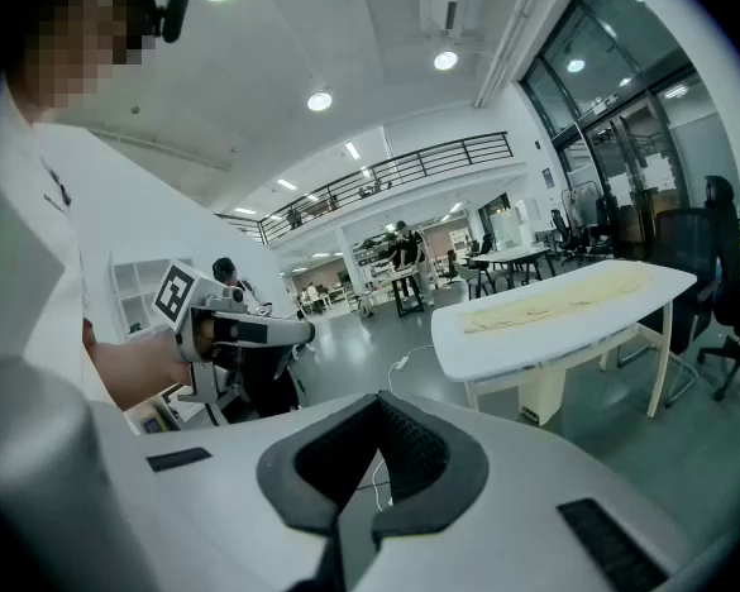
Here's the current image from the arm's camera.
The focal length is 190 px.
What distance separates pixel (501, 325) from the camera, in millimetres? Around 577 mm.
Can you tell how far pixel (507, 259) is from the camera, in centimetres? Around 176.4 cm.
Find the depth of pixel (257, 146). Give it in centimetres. Around 445.8 cm.
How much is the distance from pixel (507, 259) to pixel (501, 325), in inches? Around 64.7 in.
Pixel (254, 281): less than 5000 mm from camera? Yes.
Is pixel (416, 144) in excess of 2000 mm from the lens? Yes.
